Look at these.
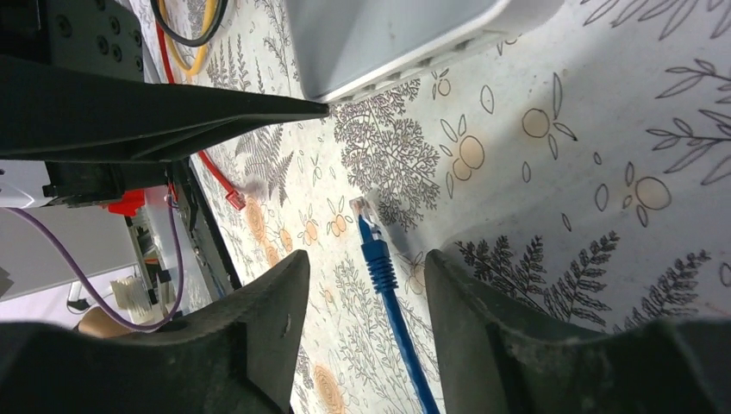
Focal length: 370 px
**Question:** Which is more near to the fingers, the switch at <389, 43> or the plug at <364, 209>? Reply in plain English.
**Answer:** It's the plug that's closer.

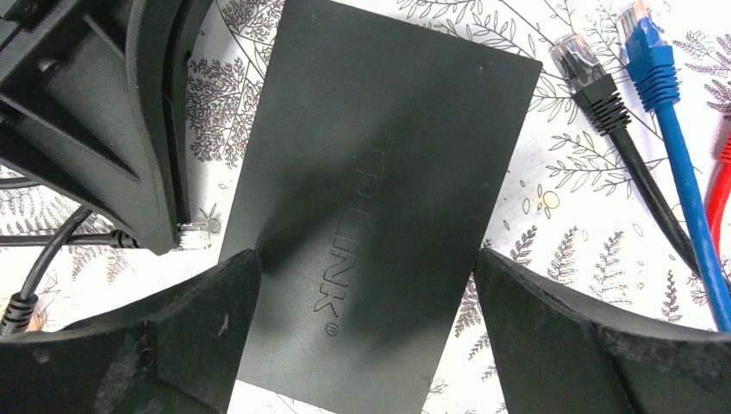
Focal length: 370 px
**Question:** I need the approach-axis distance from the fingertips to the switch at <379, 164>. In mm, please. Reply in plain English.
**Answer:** 24mm forward.

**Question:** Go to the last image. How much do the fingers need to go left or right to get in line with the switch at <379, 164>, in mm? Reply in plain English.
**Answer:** It's 5mm to the right.

